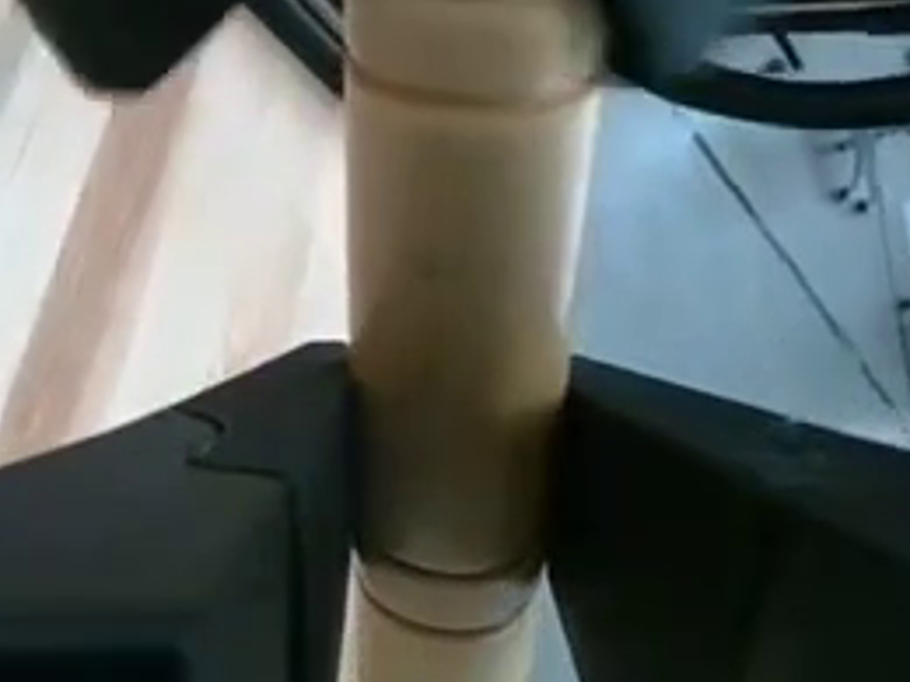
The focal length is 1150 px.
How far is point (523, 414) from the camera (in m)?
0.087
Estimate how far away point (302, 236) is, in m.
0.552
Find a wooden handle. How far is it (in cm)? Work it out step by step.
Pixel: (470, 22)
Opposite edges: (347, 160), (585, 163)
Size in the image = √((585 − 347)² + (163 − 160)²) = 238 px
Actual size ≈ 1.6 cm
Distance = focal length × actual size ÷ size in the image = 1150 × 1.6 ÷ 238 = 7.7 cm
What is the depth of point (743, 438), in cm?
7.3
